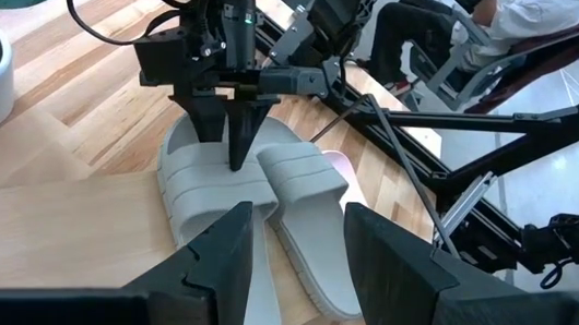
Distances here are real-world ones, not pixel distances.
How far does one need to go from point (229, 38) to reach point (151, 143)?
0.203 meters

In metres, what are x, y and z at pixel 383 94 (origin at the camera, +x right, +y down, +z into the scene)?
(0.203, -0.148, 0.772)

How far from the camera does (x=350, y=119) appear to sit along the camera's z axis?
2.151ft

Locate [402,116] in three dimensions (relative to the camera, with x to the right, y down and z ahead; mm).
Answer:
(196, -81, 624)

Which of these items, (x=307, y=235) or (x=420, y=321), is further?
(x=307, y=235)

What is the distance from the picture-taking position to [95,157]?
38.0 cm

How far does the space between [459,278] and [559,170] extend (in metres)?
3.807

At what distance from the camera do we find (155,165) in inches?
16.31

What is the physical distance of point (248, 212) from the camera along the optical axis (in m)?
0.096

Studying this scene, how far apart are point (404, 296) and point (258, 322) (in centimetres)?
27.7

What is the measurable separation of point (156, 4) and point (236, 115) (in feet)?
1.111

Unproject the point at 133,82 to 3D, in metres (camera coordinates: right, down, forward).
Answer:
(-0.203, -0.105, 0.451)

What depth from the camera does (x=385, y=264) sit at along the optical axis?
7.8 centimetres

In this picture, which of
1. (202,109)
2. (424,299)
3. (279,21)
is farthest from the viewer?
(279,21)

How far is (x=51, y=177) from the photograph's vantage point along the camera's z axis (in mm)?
348

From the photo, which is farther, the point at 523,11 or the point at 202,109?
the point at 523,11

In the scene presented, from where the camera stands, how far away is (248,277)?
93 mm

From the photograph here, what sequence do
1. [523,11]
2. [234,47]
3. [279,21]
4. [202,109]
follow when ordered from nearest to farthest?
[234,47] → [202,109] → [279,21] → [523,11]

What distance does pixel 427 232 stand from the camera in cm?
64.0

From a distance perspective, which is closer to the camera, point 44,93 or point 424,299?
point 424,299

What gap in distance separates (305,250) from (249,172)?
10.6 cm

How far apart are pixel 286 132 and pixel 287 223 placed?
0.394 ft

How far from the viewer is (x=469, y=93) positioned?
1895mm
